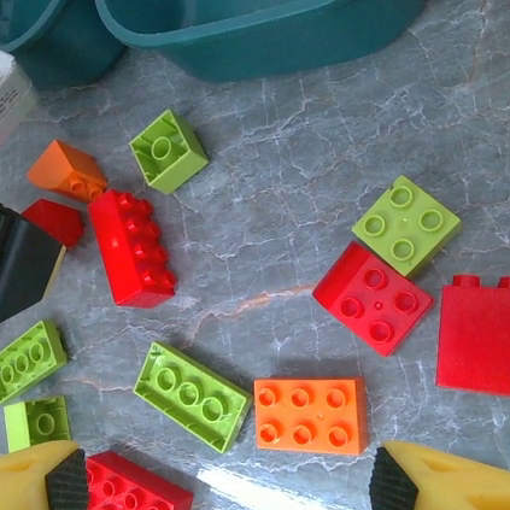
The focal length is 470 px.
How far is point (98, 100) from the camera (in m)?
0.32
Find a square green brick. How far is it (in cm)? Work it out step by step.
Location: (37, 421)
Endpoints: (6, 429), (66, 417)
Size in pixels = sqrt((66 - 6)^2 + (429 - 417)^2) = 61 px
Physical size ≈ 3.5 cm
Depth = focal length * physical size / size in pixels = 470 * 3.5 / 61 = 27.0 cm
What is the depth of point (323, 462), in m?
0.22
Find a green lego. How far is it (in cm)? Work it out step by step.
Location: (169, 153)
Endpoints: (146, 128), (188, 179)
Size in pixels = sqrt((188 - 146)^2 + (179 - 128)^2) = 66 px
Physical size ≈ 3.7 cm
Depth = focal length * physical size / size in pixels = 470 * 3.7 / 66 = 26.3 cm
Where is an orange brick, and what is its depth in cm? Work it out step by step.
Location: (303, 415)
Endpoints: (256, 417), (366, 416)
Size in pixels = sqrt((366 - 256)^2 + (417 - 416)^2) = 110 px
Physical size ≈ 5.0 cm
Depth = focal length * physical size / size in pixels = 470 * 5.0 / 110 = 21.4 cm
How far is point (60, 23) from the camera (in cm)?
25.7
